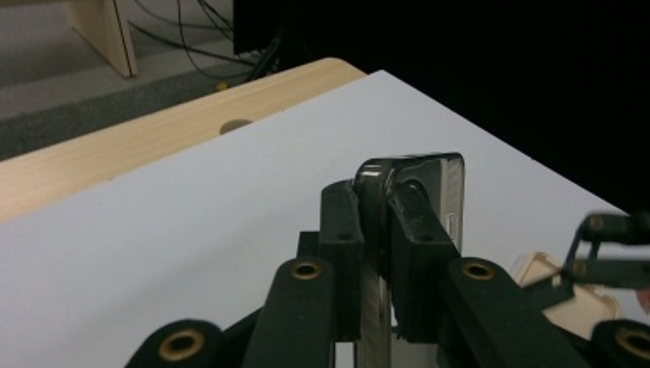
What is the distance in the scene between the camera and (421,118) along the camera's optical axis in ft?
1.559

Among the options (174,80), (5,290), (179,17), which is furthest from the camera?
(179,17)

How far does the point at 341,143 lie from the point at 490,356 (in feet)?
1.221

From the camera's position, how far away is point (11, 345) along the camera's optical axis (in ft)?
0.752

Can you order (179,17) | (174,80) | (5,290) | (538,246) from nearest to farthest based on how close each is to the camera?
(5,290), (538,246), (174,80), (179,17)

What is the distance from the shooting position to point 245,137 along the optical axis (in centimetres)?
40.3

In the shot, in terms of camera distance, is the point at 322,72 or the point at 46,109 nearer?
the point at 322,72

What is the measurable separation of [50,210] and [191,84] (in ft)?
4.737

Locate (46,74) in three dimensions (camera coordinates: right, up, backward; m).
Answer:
(-1.124, 0.444, -1.528)

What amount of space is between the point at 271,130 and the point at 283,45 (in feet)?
3.587

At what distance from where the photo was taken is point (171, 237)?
0.985 feet

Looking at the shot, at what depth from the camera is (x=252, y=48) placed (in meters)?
1.500

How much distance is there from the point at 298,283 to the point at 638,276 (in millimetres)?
120

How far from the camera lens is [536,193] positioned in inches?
15.78

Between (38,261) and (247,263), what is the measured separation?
5.76 inches

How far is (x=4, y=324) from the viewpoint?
9.31 inches

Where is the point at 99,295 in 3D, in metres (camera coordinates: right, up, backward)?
(-0.156, -0.077, -0.259)

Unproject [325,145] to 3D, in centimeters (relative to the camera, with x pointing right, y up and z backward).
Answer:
(0.1, 4.3, -41.2)

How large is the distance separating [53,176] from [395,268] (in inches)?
14.96

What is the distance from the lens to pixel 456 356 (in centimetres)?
6.9

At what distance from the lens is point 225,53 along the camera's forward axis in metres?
1.823

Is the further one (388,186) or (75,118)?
(75,118)

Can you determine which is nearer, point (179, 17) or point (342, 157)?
point (342, 157)
